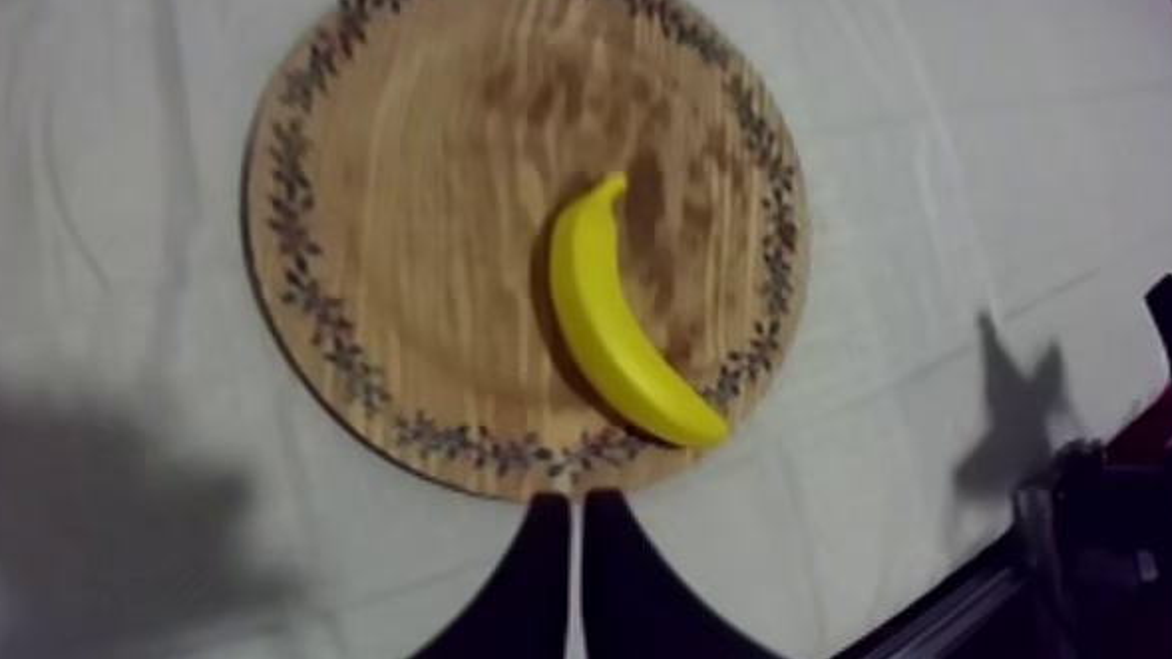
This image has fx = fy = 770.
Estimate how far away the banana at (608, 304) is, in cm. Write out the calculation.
Physical span ≈ 14.0 cm
Edges: (567, 203), (666, 442)
Span in the image = sqrt((666 - 567)^2 + (442 - 203)^2) = 259 px
Distance from the camera = focal length * physical span / span in the image = 770 * 14.0 / 259 = 41.6 cm
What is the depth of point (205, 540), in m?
0.337
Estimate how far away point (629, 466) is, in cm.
41.9
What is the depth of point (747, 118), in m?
0.484
